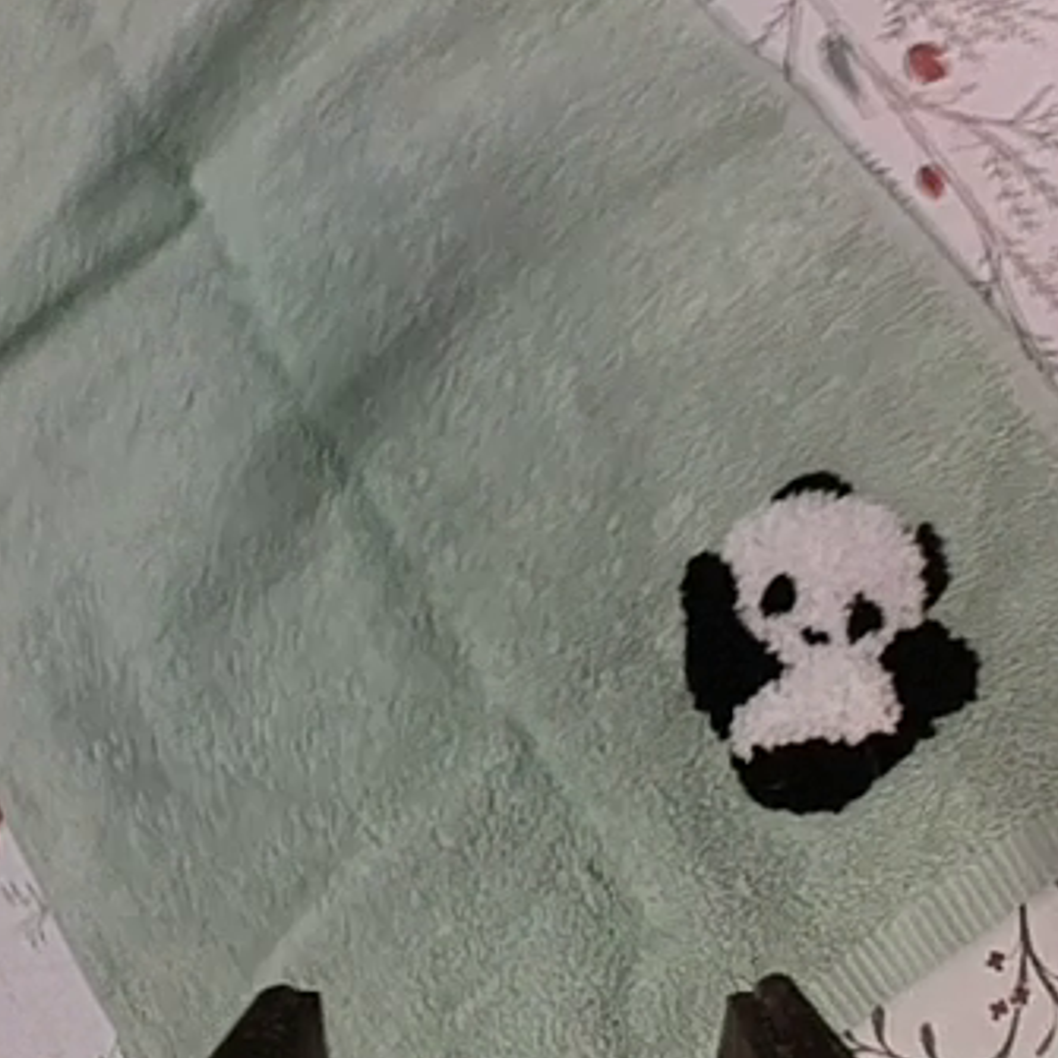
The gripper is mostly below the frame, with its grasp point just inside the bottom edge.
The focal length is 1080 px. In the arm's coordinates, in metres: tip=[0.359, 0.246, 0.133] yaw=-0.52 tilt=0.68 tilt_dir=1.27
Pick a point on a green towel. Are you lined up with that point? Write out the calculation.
Green towel: at (367, 352)
Where the gripper would land if lowered straight down: (623, 864)
Offset right in the picture: about -0.052 m
Offset up in the picture: about 0.111 m
Picture right, in the arm's axes = (cos(yaw), sin(yaw)) = (cos(-0.52), sin(-0.52)) = (0.868, -0.497)
Picture up, in the arm's axes = (-sin(yaw), cos(yaw)) = (0.497, 0.868)
Move = offset right * picture right + offset up * picture up = -0.052 * (0.868, -0.497) + 0.111 * (0.497, 0.868) = (0.010, 0.122) m
Target = tip + move = (0.359, 0.246) + (0.010, 0.122) = (0.369, 0.368) m
Length of the move = sqrt(0.010^2 + 0.122^2) = 0.122 m
Lined up (within 0.02 m)? 0.122 >= 0.02, so no
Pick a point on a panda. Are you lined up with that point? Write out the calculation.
Panda: at (825, 674)
Where the gripper would land if lowered straight down: (623, 864)
Offset right in the picture: about 0.041 m
Offset up in the picture: about 0.036 m
Picture right, in the arm's axes = (cos(yaw), sin(yaw)) = (cos(-0.52), sin(-0.52)) = (0.868, -0.497)
Picture up, in the arm's axes = (-sin(yaw), cos(yaw)) = (0.497, 0.868)
Move = offset right * picture right + offset up * picture up = 0.041 * (0.868, -0.497) + 0.036 * (0.497, 0.868) = (0.053, 0.011) m
Target = tip + move = (0.359, 0.246) + (0.053, 0.011) = (0.412, 0.257) m
Length of the move = sqrt(0.053^2 + 0.011^2) = 0.054 m
Lined up (within 0.02 m)? 0.054 >= 0.02, so no
